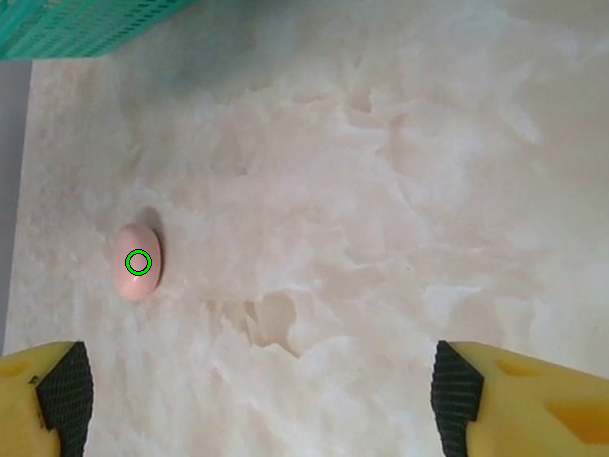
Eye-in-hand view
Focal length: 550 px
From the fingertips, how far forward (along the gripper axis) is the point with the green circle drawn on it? About 0.209 m
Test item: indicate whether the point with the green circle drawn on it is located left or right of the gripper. Left
